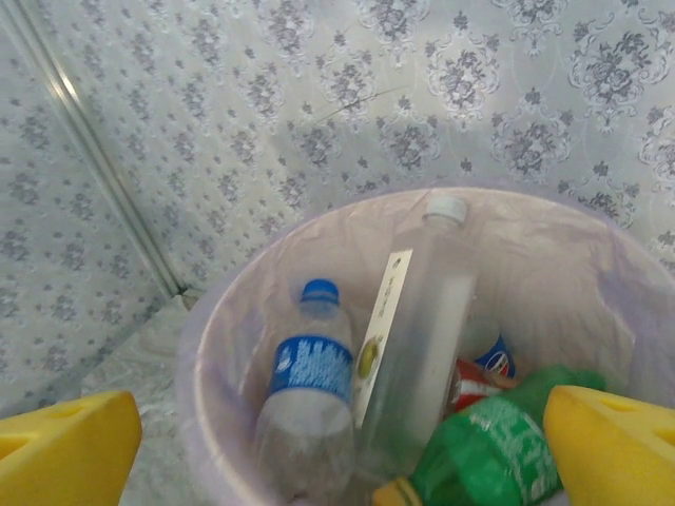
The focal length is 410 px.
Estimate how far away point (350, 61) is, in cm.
40.3
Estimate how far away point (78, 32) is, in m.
0.561
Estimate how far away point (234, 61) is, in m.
0.467
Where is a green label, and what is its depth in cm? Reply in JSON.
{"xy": [512, 431], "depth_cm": 22.6}
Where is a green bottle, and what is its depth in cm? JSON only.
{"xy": [486, 458], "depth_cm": 21.8}
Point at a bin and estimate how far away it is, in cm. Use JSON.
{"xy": [577, 295], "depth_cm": 29.3}
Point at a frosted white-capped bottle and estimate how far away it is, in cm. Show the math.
Pixel: (406, 358)
Edges: (377, 477), (448, 196)
Span in the image = √((448 − 377)² + (477 − 196)²) = 290 px
True span ≈ 20.8 cm
Depth = focal length × true span ÷ span in the image = 410 × 20.8 ÷ 290 = 29.4 cm
